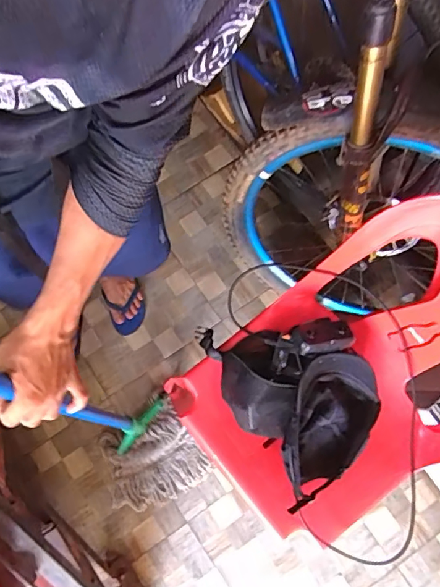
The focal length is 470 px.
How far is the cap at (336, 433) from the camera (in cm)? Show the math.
Opposite edges: (340, 352), (295, 513)
Real span ≈ 29.4 cm
Apparent span = sqrt((340 - 295)^2 + (513 - 352)^2) = 167 px
Distance from the camera = focal length * real span / apparent span = 470 * 29.4 / 167 = 82.7 cm
